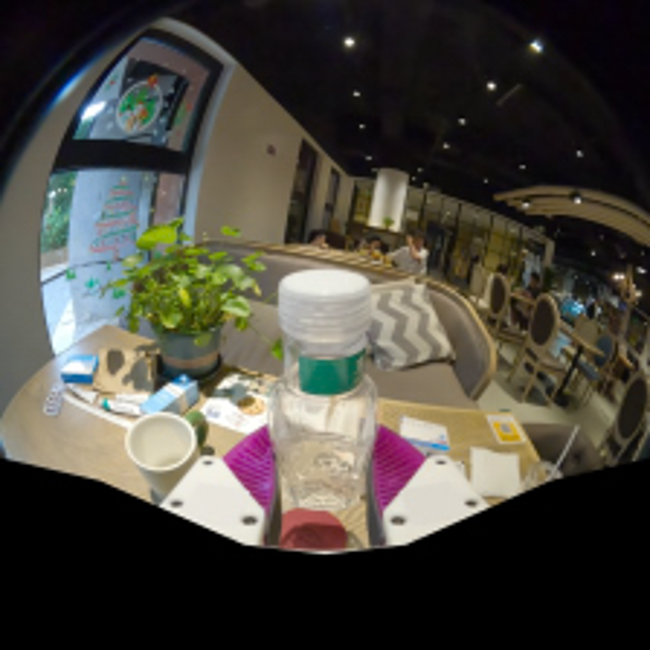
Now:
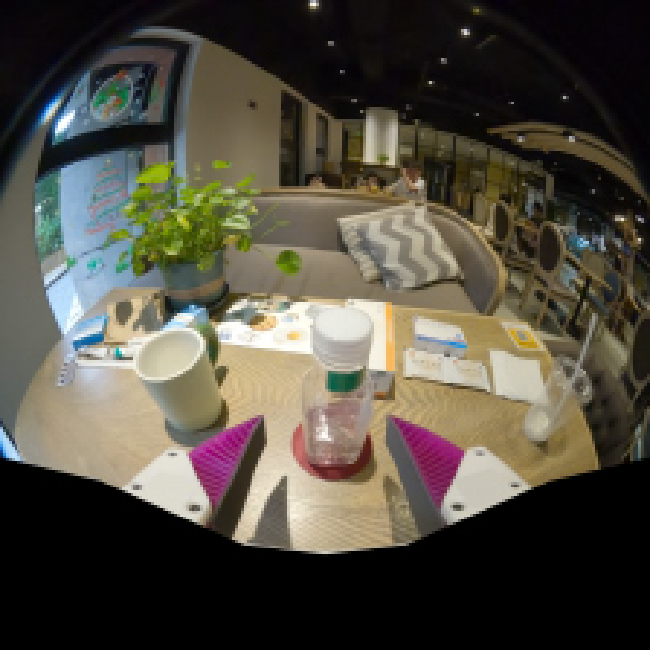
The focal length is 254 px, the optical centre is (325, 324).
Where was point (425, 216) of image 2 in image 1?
[423, 293]
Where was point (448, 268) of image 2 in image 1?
[440, 349]
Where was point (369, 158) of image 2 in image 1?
[375, 220]
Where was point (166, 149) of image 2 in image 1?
[181, 181]
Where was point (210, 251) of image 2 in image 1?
[208, 326]
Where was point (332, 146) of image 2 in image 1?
[340, 203]
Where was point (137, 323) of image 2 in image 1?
[127, 377]
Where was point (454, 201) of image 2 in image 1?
[452, 269]
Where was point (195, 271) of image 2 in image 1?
[191, 344]
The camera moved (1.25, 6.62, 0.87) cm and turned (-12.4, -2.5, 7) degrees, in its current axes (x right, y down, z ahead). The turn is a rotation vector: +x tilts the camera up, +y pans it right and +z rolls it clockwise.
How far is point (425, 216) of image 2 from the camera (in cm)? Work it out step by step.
Match in image 1: (423, 293)
Lens distortion: too large to triangulate
Depth ≈ 110.6 cm
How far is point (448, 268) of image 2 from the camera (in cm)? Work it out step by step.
Match in image 1: (440, 349)
Lens distortion: too large to triangulate
Depth ≈ 104.7 cm
